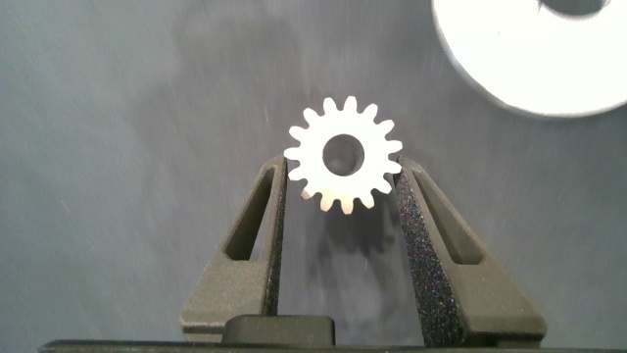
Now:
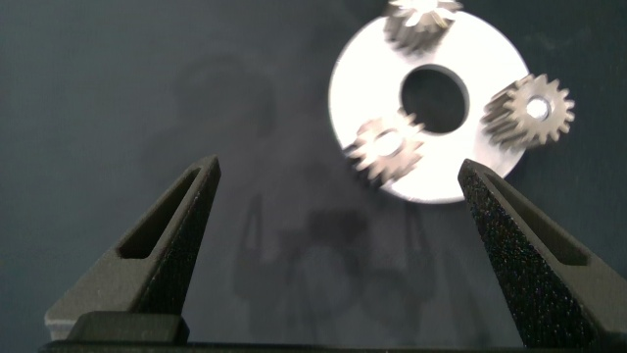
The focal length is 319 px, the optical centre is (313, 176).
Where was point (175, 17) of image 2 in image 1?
out of view
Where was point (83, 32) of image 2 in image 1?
out of view
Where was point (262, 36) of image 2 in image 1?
out of view
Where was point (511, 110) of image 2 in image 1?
out of view
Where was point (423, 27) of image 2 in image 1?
out of view
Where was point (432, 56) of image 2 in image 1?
out of view
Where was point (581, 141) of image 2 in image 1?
out of view
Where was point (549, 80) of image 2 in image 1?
out of view
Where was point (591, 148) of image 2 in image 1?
out of view
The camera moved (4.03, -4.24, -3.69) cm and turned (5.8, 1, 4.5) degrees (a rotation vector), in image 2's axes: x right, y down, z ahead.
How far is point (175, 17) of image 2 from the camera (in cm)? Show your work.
Same point in image 1: out of view, so can't triangulate
Depth by eye ≈ 23.0 cm
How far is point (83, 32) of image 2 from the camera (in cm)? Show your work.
Same point in image 1: out of view, so can't triangulate
Depth by eye ≈ 22.8 cm
